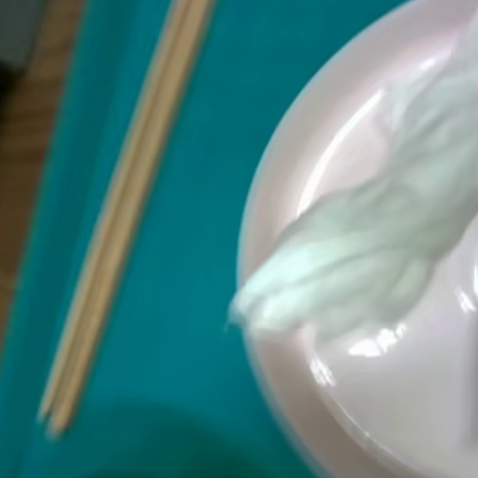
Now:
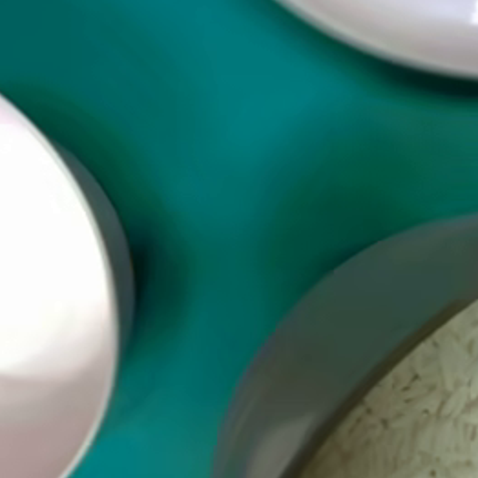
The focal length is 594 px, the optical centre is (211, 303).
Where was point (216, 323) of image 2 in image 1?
out of view
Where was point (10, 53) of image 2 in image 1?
[160, 463]
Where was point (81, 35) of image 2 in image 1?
[212, 458]
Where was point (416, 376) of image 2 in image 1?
out of view
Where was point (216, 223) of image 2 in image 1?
out of view
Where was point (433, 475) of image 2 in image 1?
out of view
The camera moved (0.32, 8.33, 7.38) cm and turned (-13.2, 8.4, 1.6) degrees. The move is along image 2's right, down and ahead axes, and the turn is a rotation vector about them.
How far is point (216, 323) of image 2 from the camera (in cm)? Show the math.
Same point in image 1: out of view, so can't triangulate
Estimated depth ≈ 17.7 cm
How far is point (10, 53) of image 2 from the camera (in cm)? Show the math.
Same point in image 1: (160, 463)
Lens distortion: small
With the camera's turn undone = (160, 463) rotated by (13.2, -8.4, -1.6) degrees = (76, 327)
Shift in y = 327 − 53 = 274 px
Pixels from centre = 327 − 303 = 24 px
Depth = (focal length × move down − pixels from centre × move ahead) / shift = (594 × 8.33 − 24 × 7.38) / 274 = (4948.02 − 177.12) / 274 = 4770.9 / 274 = 17.4 cm
